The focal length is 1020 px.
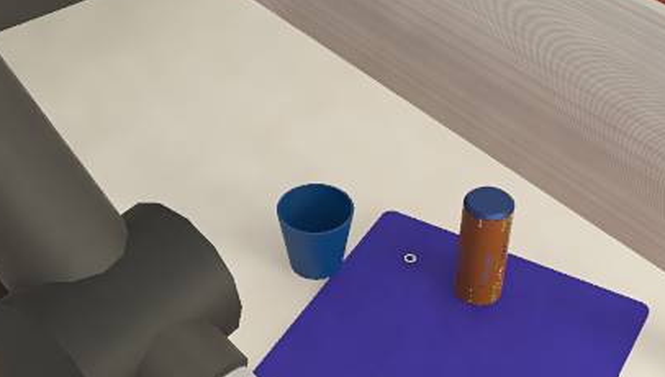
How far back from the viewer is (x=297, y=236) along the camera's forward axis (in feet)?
3.61

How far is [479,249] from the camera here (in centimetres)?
106.4

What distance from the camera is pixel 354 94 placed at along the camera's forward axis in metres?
1.44

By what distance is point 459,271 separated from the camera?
3.620 feet

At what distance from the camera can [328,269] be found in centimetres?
114.3

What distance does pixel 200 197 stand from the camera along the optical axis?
126.7cm

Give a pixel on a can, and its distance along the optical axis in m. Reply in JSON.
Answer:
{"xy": [484, 245], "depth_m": 1.058}

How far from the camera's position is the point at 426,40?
154.1 centimetres
